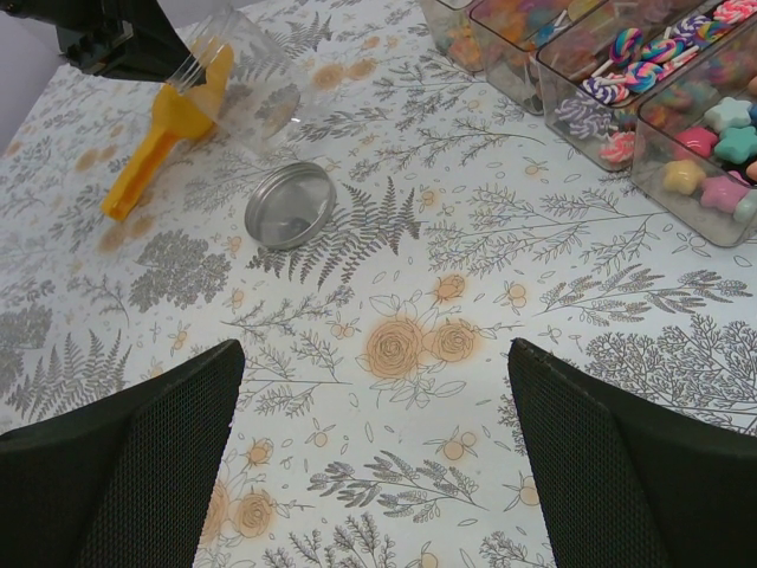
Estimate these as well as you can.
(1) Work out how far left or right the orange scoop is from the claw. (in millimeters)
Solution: 212 to the left
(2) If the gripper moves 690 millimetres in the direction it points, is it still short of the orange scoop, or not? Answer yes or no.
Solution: No
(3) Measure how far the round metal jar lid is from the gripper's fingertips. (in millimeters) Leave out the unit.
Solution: 293
